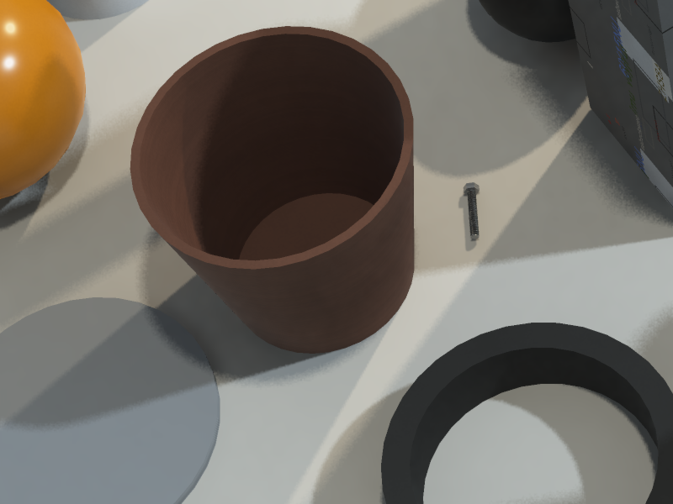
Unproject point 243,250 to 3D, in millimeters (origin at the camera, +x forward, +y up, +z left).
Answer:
(837, 0, 31)

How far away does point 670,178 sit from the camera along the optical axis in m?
0.80

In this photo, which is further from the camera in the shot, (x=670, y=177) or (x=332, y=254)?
(x=670, y=177)

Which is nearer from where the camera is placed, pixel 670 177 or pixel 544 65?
pixel 670 177

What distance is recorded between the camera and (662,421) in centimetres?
75.0

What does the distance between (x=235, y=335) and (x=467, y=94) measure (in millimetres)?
119

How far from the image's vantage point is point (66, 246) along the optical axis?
33.76 inches

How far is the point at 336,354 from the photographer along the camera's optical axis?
81.3 cm

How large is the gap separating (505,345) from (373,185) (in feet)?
0.28

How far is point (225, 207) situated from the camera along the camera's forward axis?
2.705ft

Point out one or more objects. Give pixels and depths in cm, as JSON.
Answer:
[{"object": "cup", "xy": [286, 182], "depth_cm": 83.7}]

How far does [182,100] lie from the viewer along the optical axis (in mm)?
791

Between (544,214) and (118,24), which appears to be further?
(118,24)

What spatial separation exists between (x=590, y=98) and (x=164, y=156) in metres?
0.15

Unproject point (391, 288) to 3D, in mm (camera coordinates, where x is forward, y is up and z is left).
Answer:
(798, -12, -18)

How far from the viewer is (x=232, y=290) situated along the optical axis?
30.26 inches

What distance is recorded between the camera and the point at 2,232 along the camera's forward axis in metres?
0.87

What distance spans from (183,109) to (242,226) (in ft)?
0.19
